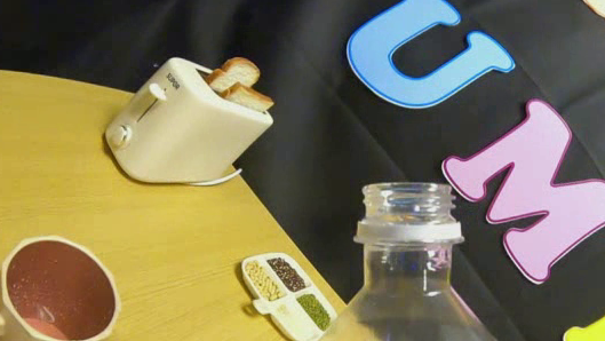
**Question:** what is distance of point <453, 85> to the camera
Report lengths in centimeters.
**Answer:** 70.9

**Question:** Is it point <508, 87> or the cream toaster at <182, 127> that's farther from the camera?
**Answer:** point <508, 87>

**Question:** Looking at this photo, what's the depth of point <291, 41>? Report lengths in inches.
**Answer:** 33.3

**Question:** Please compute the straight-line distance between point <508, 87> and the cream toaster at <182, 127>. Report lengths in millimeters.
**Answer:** 599

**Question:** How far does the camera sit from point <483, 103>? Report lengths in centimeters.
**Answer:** 68.3

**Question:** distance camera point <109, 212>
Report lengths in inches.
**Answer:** 17.8

